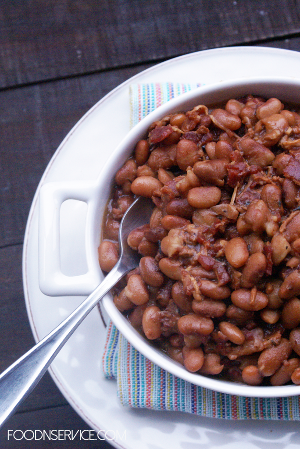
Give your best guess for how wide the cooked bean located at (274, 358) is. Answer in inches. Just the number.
0.3
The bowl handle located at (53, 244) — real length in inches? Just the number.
1.7
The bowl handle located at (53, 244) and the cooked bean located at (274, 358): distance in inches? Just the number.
3.5
